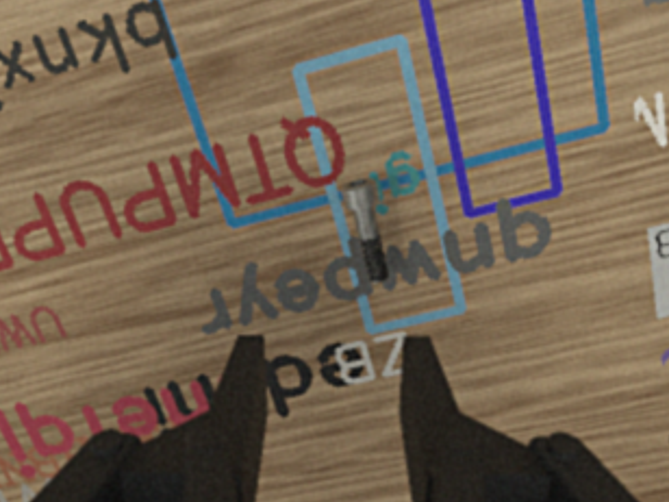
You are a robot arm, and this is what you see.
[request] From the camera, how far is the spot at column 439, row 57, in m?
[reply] about 0.214 metres
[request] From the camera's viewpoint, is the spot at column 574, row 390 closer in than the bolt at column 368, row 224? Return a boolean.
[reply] false
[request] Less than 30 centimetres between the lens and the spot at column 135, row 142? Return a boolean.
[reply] true
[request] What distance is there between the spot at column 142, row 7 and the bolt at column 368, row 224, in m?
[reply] about 0.104 metres
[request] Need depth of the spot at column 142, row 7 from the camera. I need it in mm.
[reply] about 209 millimetres
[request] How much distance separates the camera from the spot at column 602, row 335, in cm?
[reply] about 25.2 centimetres
